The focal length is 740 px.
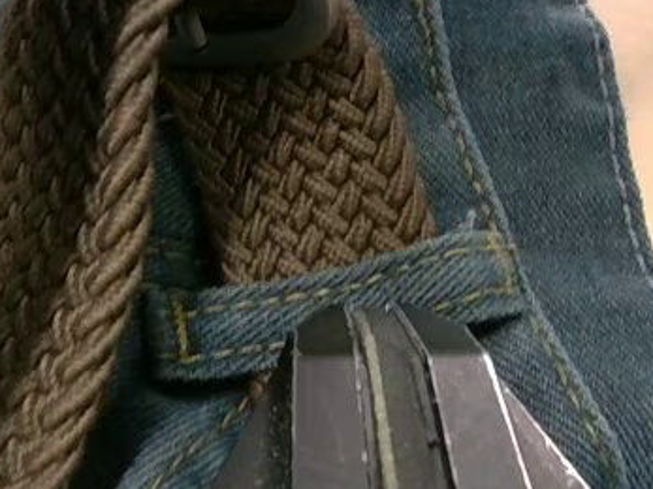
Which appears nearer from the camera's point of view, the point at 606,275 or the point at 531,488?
the point at 531,488

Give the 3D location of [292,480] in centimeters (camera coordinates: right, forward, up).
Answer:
(-0.3, 6.0, -1.9)

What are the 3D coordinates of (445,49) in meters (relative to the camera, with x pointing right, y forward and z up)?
(0.017, 0.112, 0.029)

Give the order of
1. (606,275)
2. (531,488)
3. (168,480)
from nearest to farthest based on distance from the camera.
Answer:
(531,488)
(168,480)
(606,275)

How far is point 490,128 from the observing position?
0.383 feet

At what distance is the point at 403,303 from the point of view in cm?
8.7

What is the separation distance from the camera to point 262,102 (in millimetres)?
96

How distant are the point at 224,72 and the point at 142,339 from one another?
35mm

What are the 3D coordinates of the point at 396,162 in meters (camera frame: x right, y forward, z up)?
(0.009, 0.098, 0.011)

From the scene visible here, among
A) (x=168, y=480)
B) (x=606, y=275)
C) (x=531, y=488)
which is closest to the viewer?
(x=531, y=488)

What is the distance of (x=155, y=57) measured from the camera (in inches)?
3.03

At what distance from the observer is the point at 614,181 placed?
11.9 centimetres

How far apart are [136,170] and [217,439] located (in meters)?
0.03

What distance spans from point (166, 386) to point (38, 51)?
1.61 inches

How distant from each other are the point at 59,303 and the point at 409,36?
6.8 centimetres

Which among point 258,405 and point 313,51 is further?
point 313,51

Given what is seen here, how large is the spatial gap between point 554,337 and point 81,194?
0.06 metres

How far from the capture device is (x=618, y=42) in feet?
0.42

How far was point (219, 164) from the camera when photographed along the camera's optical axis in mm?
97

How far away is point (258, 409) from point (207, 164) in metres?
0.04

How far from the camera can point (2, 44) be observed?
75 mm

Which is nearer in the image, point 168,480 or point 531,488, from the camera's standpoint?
point 531,488

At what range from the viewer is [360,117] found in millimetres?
97
